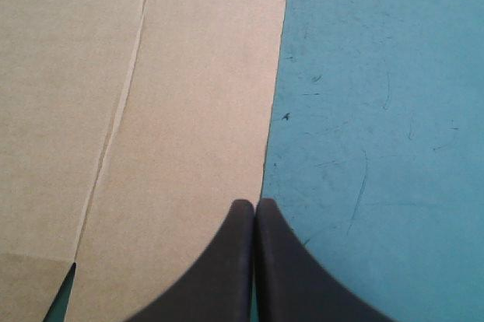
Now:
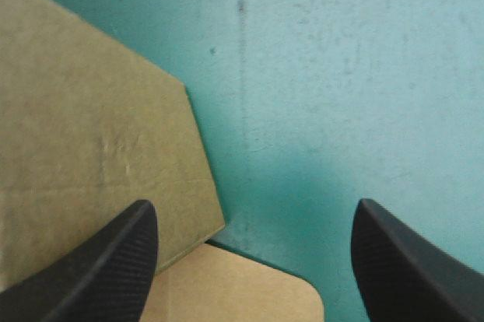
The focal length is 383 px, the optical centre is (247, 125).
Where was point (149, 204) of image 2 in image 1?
on the gripper
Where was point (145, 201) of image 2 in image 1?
on the gripper
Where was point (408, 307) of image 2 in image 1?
on the gripper
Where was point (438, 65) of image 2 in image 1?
out of view
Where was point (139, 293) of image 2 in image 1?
on the gripper
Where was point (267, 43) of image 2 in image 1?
out of view
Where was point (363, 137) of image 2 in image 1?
out of view
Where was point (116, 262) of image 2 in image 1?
on the gripper
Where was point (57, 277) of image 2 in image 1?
on the gripper
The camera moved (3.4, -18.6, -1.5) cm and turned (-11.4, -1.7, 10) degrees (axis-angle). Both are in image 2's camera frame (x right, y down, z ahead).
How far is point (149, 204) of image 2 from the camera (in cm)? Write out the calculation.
Match in image 1: it moves with the camera, so can't triangulate
Depth by eye ≈ 11.5 cm
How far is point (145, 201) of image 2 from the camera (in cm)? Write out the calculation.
Match in image 1: it moves with the camera, so can't triangulate
Depth by eye ≈ 11.6 cm
